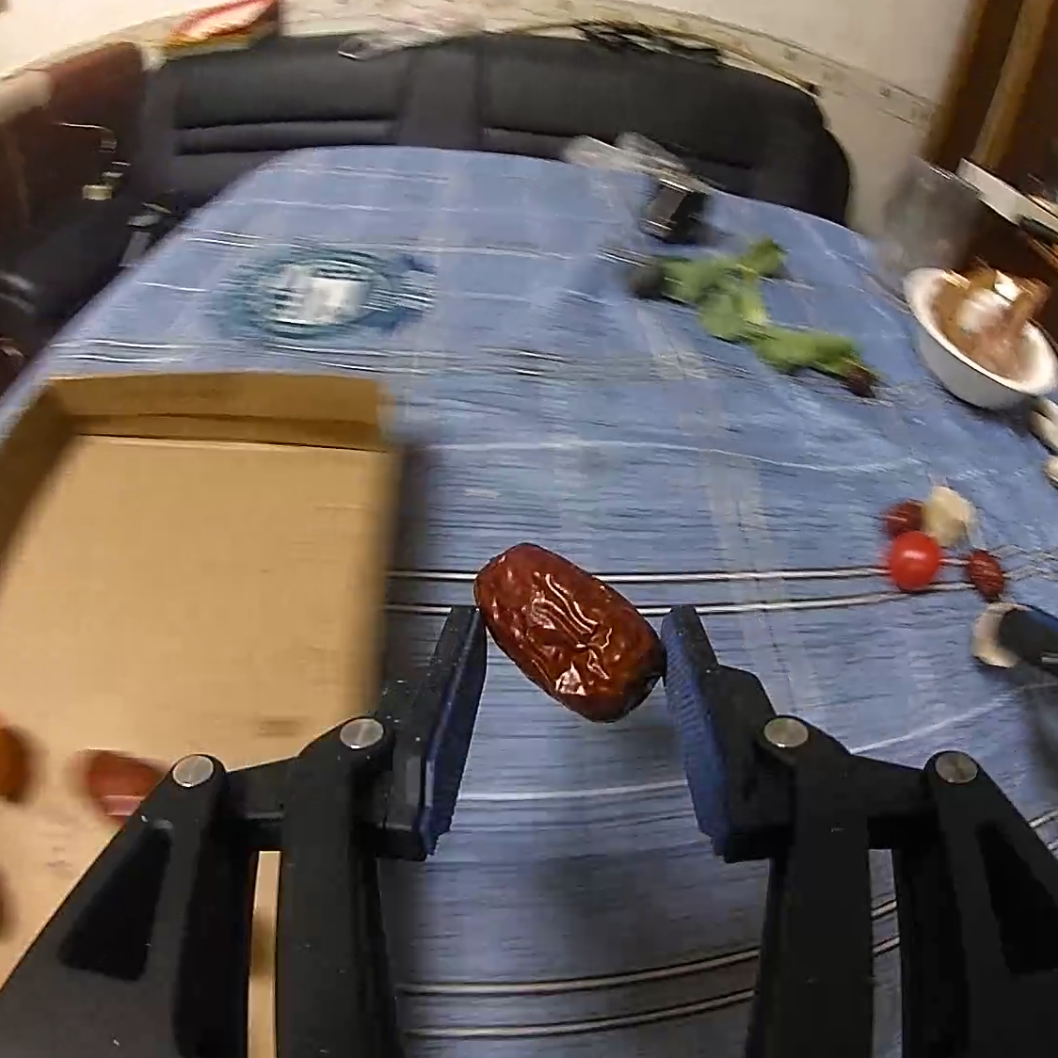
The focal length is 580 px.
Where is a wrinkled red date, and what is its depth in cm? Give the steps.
Pixel: (569, 633)
Endpoints: (527, 677), (606, 582)
Span in the image = sqrt((606 - 527)^2 + (677 - 582)^2) = 124 px
Physical span ≈ 2.5 cm
Distance = focal length * physical span / span in the image = 580 * 2.5 / 124 = 11.7 cm
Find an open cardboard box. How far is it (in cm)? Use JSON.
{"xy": [136, 591], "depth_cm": 17.9}
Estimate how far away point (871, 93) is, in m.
1.172
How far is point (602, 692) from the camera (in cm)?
10.5
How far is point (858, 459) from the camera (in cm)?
30.9
